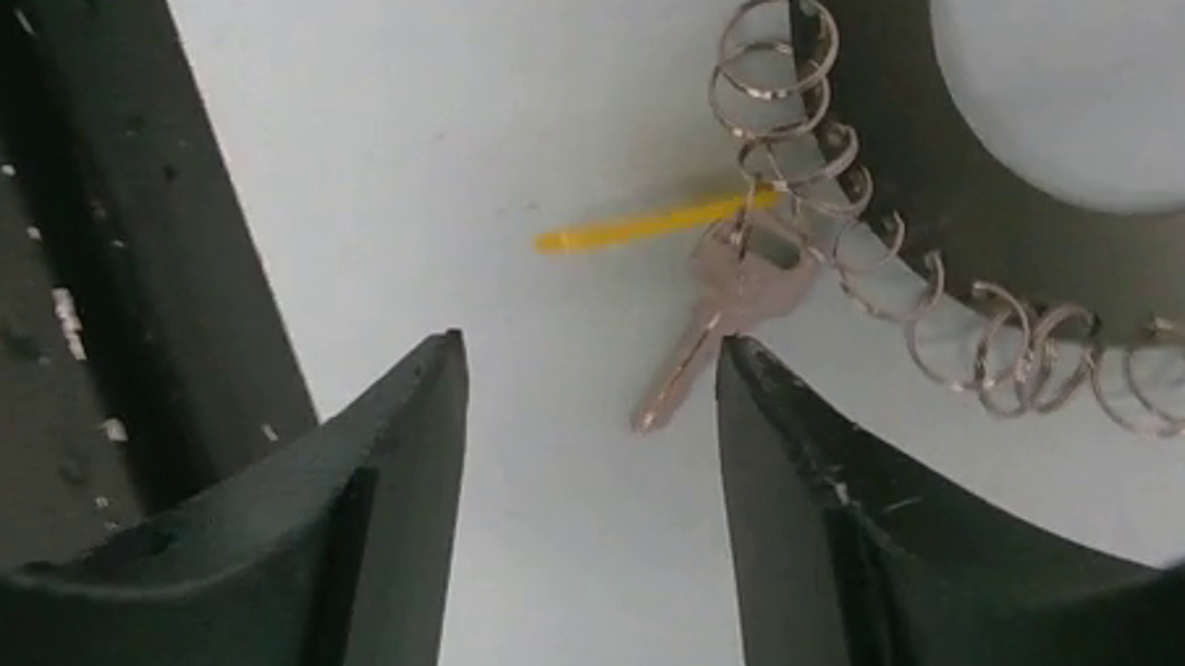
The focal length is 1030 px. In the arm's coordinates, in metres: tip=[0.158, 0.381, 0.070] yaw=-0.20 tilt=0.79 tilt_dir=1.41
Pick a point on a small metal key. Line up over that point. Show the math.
Small metal key: pixel (748, 287)
Where the gripper would land: (606, 293)
Offset right in the picture ~ 0.028 m
Offset up in the picture ~ 0.002 m
Picture right, in the arm's axes = (cos(yaw), sin(yaw)) = (cos(-0.20), sin(-0.20)) = (0.980, -0.199)
Picture up, in the arm's axes = (-sin(yaw), cos(yaw)) = (0.199, 0.980)
Move = offset right * picture right + offset up * picture up = 0.028 * (0.980, -0.199) + 0.002 * (0.199, 0.980) = (0.028, -0.004) m
Target = tip + move = (0.158, 0.381) + (0.028, -0.004) = (0.186, 0.377) m
Length of the move = sqrt(0.028**2 + (-0.004)**2) = 0.028 m
Lined up before the move (within 0.02 m)? 0.028 >= 0.02, so no
